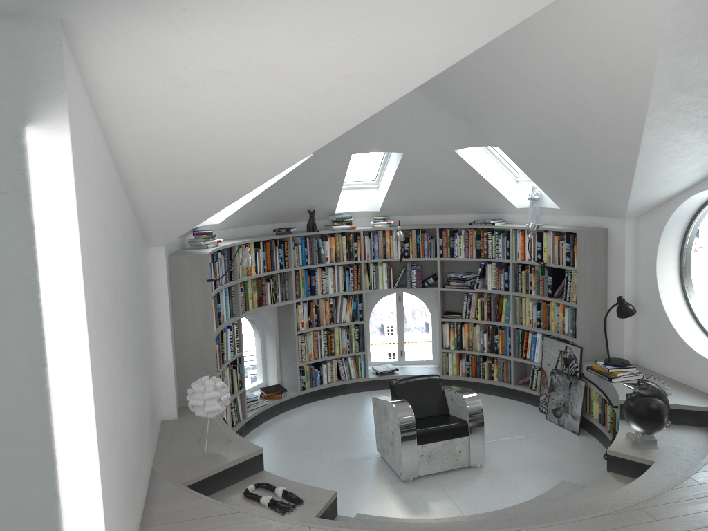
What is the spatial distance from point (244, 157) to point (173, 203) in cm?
82

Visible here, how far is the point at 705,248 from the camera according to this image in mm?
30630

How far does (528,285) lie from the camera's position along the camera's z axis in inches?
275

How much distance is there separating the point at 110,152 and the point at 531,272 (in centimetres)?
496

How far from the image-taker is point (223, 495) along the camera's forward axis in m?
4.23

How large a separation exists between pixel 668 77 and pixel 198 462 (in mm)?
3900

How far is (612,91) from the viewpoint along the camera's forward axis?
3784 mm

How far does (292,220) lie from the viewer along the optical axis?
24.4 feet

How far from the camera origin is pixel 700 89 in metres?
3.60

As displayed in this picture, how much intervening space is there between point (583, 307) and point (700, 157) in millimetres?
2107

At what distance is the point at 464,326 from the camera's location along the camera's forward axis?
7.54 meters

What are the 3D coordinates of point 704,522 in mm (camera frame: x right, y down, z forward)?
(1930, 1517, 3378)

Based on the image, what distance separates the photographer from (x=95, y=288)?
2694 mm

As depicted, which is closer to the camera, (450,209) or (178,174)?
(178,174)

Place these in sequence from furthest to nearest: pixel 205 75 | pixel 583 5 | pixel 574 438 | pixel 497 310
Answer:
pixel 497 310
pixel 574 438
pixel 583 5
pixel 205 75

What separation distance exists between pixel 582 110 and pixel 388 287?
391 cm

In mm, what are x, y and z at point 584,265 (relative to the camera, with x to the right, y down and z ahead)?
(2353, 184, 6254)

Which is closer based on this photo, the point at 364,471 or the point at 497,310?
the point at 364,471

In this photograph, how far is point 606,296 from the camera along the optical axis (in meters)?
6.36

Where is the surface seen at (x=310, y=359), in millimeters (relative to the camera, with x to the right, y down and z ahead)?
(-520, 1357, 7374)

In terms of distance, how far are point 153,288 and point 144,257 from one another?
44 cm

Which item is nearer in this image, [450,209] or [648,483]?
[648,483]

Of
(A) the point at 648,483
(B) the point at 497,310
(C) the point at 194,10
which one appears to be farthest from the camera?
(B) the point at 497,310
